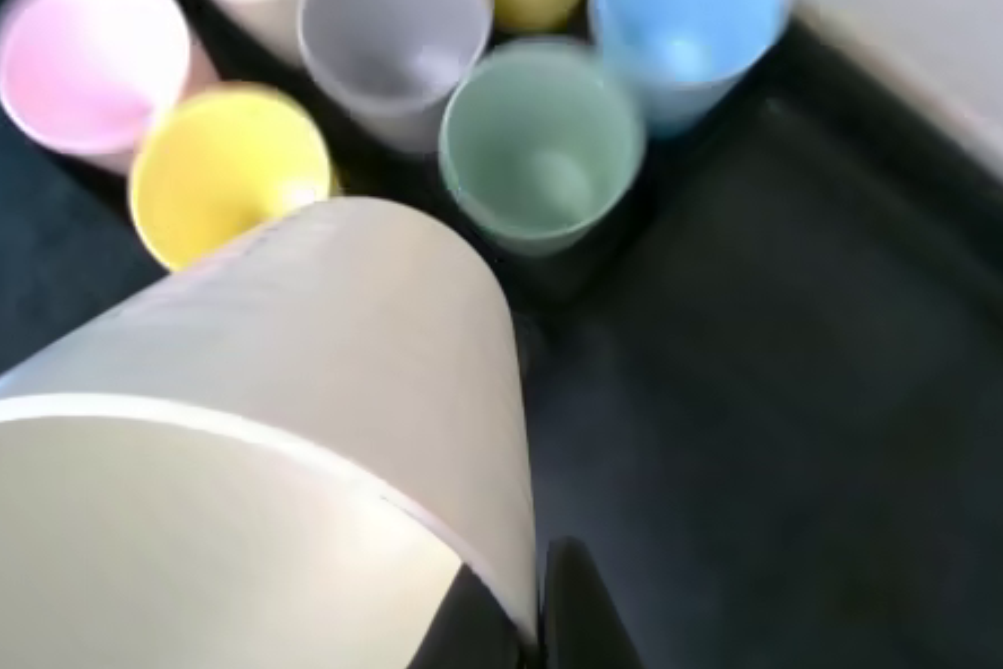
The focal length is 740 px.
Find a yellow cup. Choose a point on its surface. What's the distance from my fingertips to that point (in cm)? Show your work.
Where the fingertips would meet: at (530, 577), depth ≈ 9.7 cm
Yellow cup: at (231, 168), depth ≈ 29.2 cm
Forward = object depth − fingertip depth = 29.2 − 9.7 = 19.5 cm
Right of the fingertips ≈ -11.8 cm
Down from the fingertips ≈ -9.3 cm
Total distance = √(forward² + right² + down²) = √(19.5² + (-11.8)² + (-9.3)²) = 24.6 cm
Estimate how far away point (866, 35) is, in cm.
32.2
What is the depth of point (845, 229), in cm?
35.2
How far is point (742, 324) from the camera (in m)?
0.347
